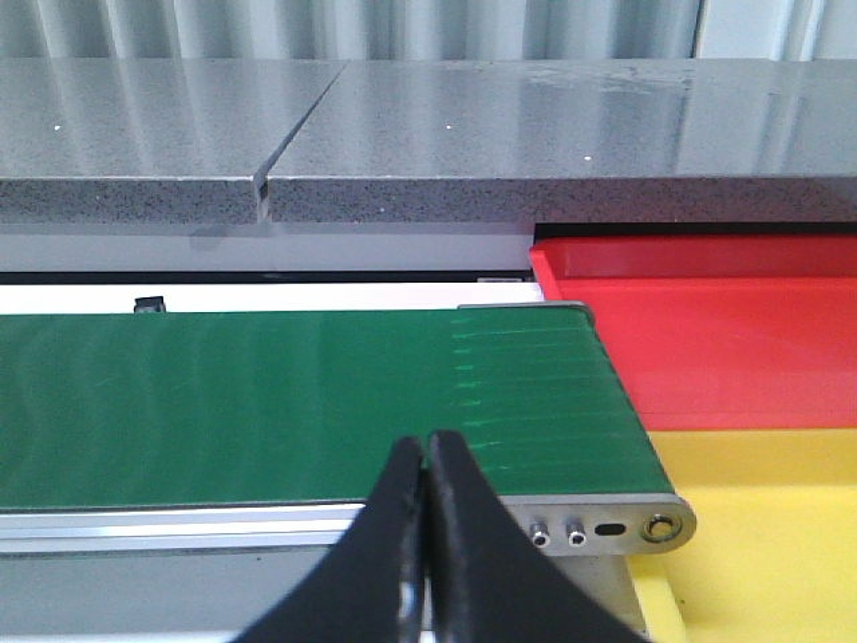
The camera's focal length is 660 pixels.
Question: Is it an upward or downward move in the gripper's image to point at the yellow tray at 765,535?
Answer: down

Question: Would lining up on the red tray at 723,335 mean heading right? (Y/N)
Answer: Y

Question: The yellow tray at 765,535 — how far ahead of the fingertips along the approach axis? In centimeters, please. Just the number.
Answer: 16.6

Question: In order to align with the yellow tray at 765,535, should the arm translate left or right?
Answer: right

Question: how far is the red tray at 723,335 in front of gripper along the direction its pointing
In centimeters, please. Just the number.
Answer: 34.9

